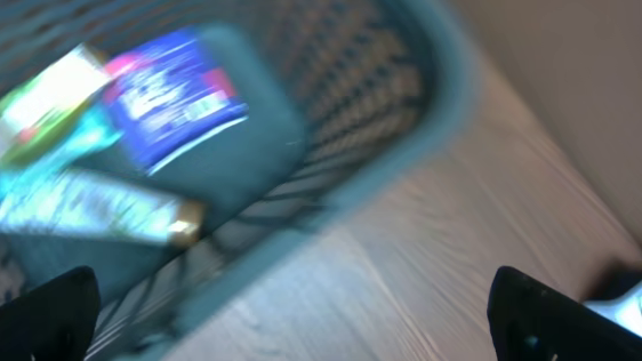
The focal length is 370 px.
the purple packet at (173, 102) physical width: 12.8 centimetres
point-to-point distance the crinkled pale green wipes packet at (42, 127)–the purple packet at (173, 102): 13.2 centimetres
